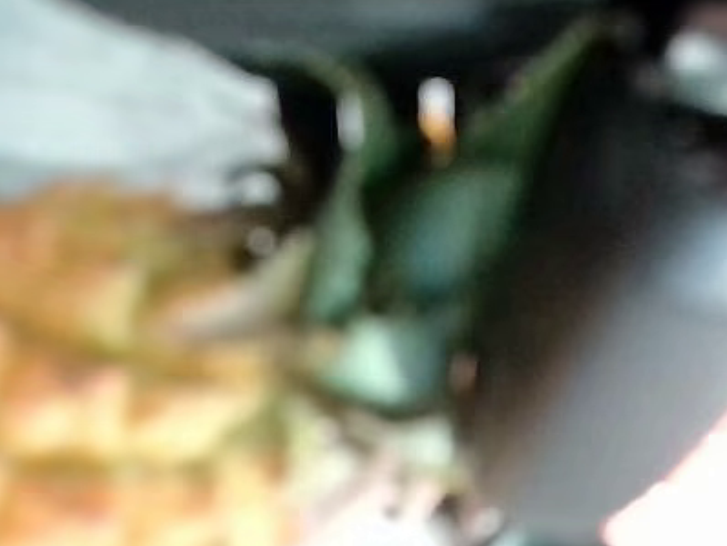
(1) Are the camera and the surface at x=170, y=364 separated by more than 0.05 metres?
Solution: Yes
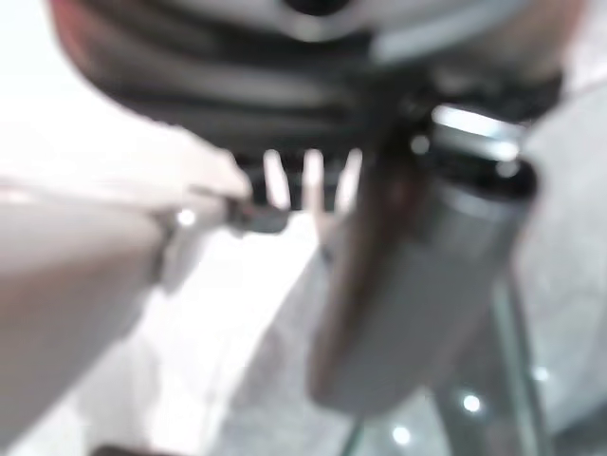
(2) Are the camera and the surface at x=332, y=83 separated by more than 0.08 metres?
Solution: No
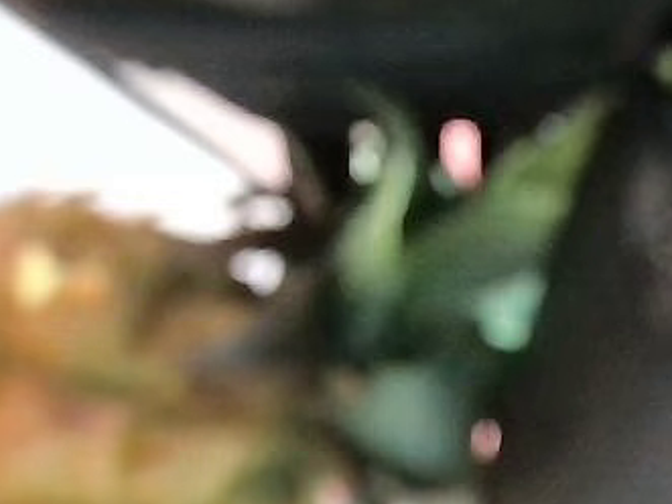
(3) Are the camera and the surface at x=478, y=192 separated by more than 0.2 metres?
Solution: No
